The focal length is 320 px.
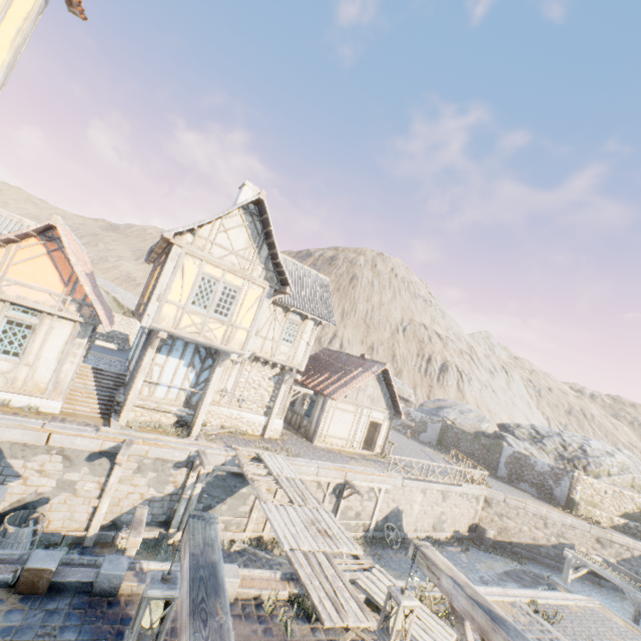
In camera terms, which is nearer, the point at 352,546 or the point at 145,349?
the point at 352,546

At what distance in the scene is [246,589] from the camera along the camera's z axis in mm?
6160

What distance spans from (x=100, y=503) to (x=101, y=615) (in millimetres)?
6982

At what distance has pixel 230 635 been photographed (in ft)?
6.20

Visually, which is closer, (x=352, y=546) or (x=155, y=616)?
(x=155, y=616)

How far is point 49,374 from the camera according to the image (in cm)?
1133

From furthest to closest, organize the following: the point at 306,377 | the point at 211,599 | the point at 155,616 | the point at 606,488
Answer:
1. the point at 606,488
2. the point at 306,377
3. the point at 155,616
4. the point at 211,599

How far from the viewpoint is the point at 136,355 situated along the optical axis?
14336 millimetres

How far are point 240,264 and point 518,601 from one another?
14.1 meters

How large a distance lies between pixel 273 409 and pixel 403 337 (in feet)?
210

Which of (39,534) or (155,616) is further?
(39,534)

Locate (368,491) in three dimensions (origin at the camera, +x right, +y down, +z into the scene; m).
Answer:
(2.52, 9.04, 16.97)

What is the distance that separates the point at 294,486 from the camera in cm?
1143

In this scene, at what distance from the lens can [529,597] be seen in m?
9.68

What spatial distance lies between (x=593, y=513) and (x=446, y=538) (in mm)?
13668

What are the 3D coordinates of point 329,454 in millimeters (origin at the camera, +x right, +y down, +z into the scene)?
(484, 7601, 18219)

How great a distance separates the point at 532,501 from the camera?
24484 mm

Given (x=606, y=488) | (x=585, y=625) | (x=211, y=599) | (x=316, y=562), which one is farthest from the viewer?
(x=606, y=488)

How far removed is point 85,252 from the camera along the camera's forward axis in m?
17.1

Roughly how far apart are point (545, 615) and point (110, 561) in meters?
11.2

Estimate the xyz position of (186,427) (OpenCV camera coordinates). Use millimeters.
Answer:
(-5841, 4659, 14000)

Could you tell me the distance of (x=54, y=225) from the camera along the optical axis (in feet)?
33.7

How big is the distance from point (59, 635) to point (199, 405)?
9552 millimetres
